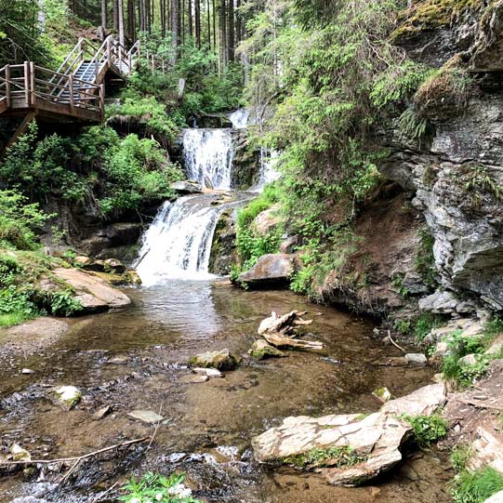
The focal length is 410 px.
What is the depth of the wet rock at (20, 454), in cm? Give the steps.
Endpoints: (10, 454), (30, 454)
Actual span ≈ 21.0 cm
Span in pixels = 30 - 10 = 20 px
Distance = focal length * actual span / span in pixels = 410 * 21.0 / 20 = 430.5 cm
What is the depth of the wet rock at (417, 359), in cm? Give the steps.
Endpoints: (405, 359), (427, 359)
Actual span ≈ 34.7 cm
Span in pixels = 427 - 405 = 22 px
Distance = focal length * actual span / span in pixels = 410 * 34.7 / 22 = 646.7 cm
